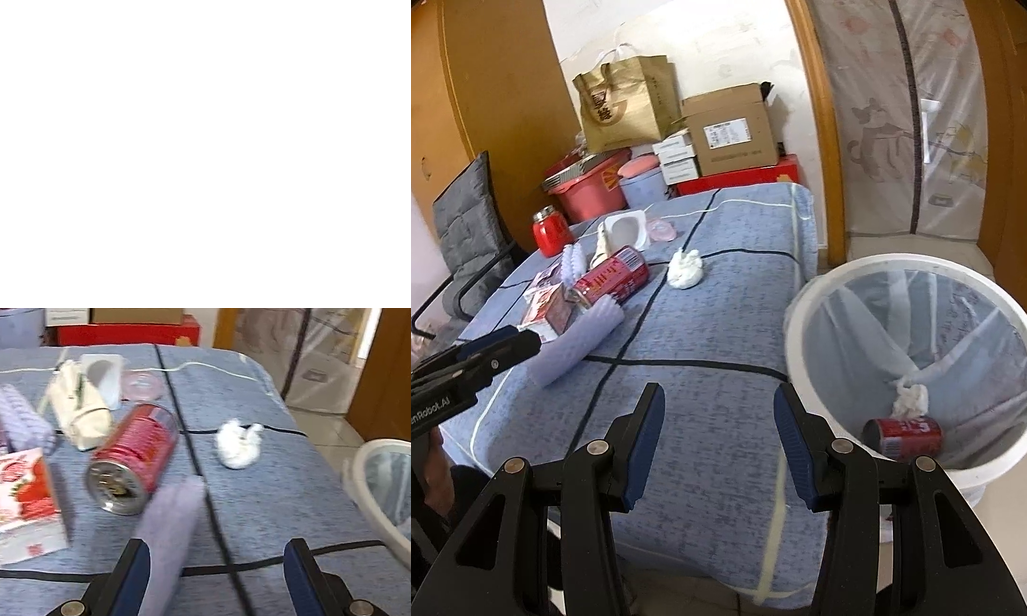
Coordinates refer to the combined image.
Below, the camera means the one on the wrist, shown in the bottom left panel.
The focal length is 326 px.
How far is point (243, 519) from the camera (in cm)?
24.4
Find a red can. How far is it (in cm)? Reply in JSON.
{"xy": [138, 459], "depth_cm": 21.3}
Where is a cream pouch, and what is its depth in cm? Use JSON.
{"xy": [77, 409], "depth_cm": 27.1}
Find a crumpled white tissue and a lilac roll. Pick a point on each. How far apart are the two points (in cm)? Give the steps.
Crumpled white tissue: at (239, 443), depth ~ 28.2 cm
Lilac roll: at (169, 541), depth ~ 17.9 cm
Gap across the image ~ 7.5 cm
Depth gap = 28.2 - 17.9 = 10.3 cm
Straight-line distance = sqrt(gap across the image**2 + depth gap**2) = sqrt(7.5**2 + 10.3**2) = 12.7 cm
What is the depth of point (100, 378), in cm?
32.4
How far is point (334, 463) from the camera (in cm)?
131.5
